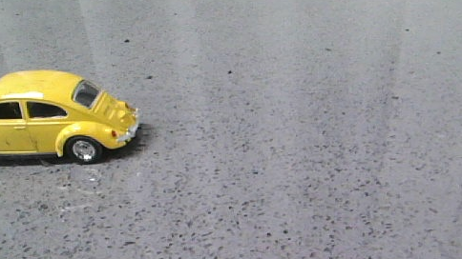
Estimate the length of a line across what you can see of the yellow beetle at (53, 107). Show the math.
Actual size ~ 4.5 cm
Edges: (52, 152), (54, 71)
Size in the image = sqrt((54 - 52)**2 + (152 - 71)**2) = 81 px
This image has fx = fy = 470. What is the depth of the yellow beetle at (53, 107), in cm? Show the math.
Depth = focal length * actual size / size in the image = 470 * 4.5 / 81 = 26.1 cm
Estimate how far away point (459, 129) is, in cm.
27.9
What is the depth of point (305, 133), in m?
0.28
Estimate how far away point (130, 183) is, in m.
0.24
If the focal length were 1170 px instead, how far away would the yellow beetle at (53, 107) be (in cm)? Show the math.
Depth = focal length * actual size / size in the image = 1170 * 4.5 / 81 = 65.0 cm
